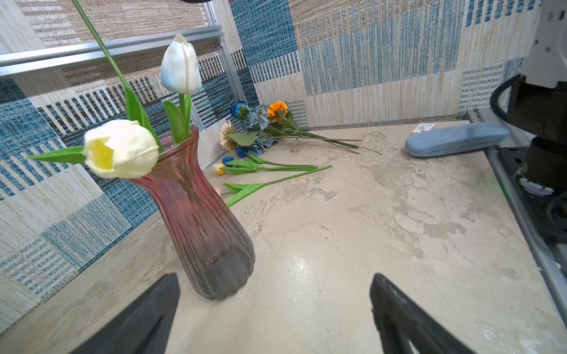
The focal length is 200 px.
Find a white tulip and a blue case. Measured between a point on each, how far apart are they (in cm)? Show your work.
White tulip: pixel (121, 152), depth ≈ 11.9 cm
Blue case: pixel (455, 139), depth ≈ 38.1 cm
Difference in the image plane ≈ 44.6 cm
Depth difference = 38.1 − 11.9 = 26.2 cm
Total distance = √(difference in the image plane² + depth difference²) = √(44.6² + 26.2²) = 51.7 cm
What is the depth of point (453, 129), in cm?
40.0
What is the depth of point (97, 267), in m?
0.435
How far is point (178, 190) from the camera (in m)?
0.221
